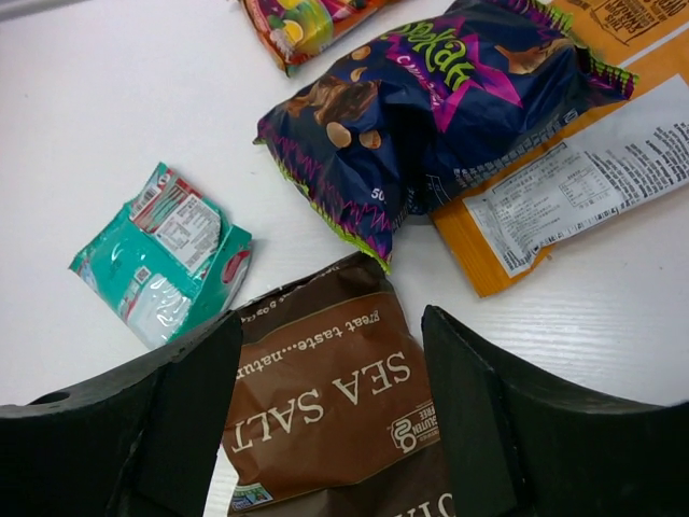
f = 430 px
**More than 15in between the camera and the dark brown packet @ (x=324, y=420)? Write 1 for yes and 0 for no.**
0

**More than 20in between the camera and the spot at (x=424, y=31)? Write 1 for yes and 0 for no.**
0

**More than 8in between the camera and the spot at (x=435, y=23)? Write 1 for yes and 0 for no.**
1

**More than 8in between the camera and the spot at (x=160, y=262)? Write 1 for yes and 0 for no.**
1

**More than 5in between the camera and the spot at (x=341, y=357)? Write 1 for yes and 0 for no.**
1

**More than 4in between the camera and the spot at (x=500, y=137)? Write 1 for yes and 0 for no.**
1

